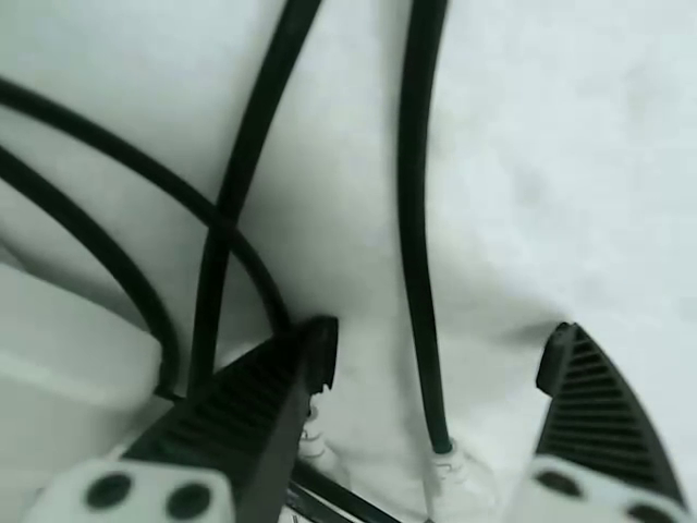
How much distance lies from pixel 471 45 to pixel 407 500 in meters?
0.159

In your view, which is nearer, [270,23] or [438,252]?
[270,23]

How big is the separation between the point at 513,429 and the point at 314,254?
0.090 metres

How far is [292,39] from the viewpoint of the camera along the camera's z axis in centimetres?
8.5

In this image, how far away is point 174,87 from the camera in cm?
9.1

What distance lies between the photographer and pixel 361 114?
9.4 centimetres

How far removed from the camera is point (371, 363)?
0.449 ft

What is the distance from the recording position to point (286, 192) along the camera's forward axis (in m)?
0.104

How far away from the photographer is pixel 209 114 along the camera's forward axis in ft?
0.310

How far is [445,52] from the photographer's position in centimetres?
8.6

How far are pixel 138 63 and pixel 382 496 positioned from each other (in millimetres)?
159

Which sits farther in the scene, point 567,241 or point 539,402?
point 539,402

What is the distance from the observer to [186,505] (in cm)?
7.1

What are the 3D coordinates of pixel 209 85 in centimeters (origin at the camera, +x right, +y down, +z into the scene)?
(-2.8, -3.3, 9.1)

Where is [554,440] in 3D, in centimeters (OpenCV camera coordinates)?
(3.4, 3.1, 8.5)

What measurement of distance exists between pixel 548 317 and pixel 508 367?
0.021 meters

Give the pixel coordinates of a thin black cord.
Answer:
(417, 252)
